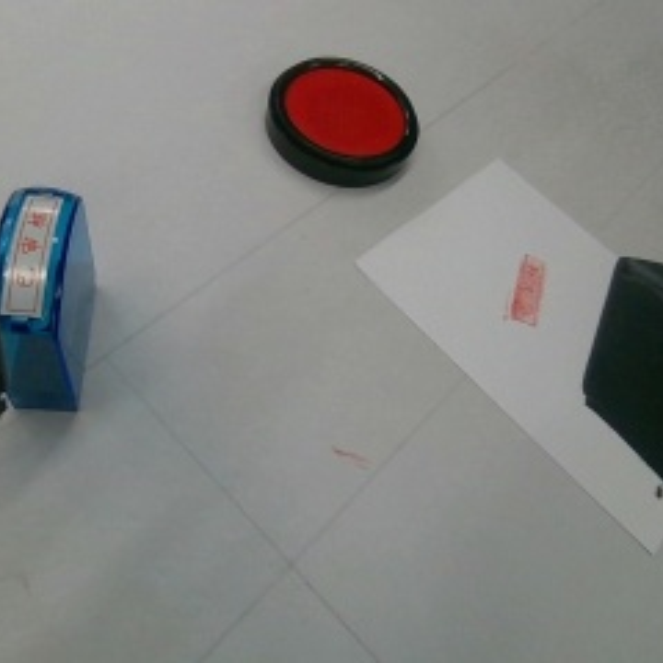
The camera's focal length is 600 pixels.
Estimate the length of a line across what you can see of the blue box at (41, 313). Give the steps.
Real size ≈ 6.7 cm
Opposite edges: (41, 189), (41, 407)
Size in the image = 407 - 189 = 218 px
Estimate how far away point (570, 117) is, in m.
0.311
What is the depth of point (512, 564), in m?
0.197
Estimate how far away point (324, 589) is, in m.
0.183
